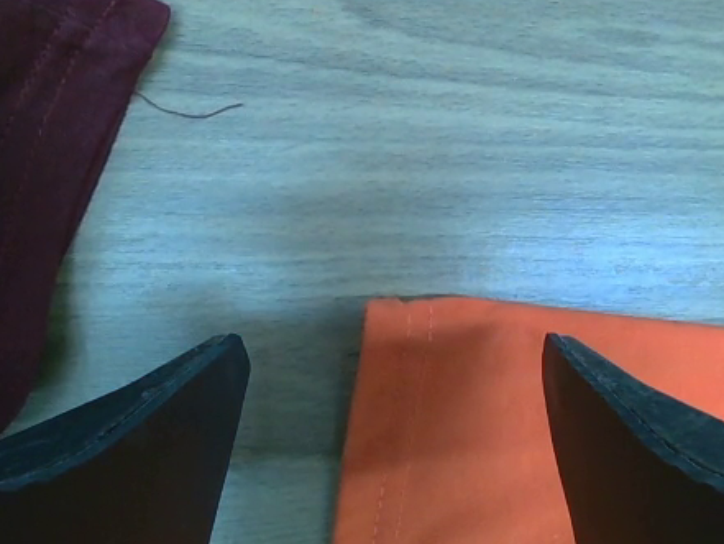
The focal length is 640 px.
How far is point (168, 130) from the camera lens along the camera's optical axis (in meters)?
0.170

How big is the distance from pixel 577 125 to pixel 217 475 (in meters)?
0.129

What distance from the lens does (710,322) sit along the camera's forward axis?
179 millimetres

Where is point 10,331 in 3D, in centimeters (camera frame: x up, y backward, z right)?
(-1.3, -15.2, -7.9)

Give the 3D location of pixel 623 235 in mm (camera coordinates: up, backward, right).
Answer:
(10, -177, 74)

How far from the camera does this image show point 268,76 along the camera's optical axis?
6.73 inches

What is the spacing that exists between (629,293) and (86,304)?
14.7cm

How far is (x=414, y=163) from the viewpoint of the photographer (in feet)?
0.569

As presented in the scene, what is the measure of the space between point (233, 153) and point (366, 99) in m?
0.038

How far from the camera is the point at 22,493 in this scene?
0.071 metres

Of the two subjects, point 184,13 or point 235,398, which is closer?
point 235,398

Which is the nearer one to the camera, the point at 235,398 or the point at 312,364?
the point at 235,398

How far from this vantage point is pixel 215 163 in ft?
0.560

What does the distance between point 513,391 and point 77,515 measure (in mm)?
122

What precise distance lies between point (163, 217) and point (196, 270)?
0.62 inches

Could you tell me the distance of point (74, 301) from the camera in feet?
0.557

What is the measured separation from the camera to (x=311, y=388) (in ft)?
0.568

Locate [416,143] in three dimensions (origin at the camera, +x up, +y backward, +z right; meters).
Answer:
(0.035, -0.173, 0.015)

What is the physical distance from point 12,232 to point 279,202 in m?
0.062

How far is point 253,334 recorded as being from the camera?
0.565 ft

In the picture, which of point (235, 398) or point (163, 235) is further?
point (163, 235)
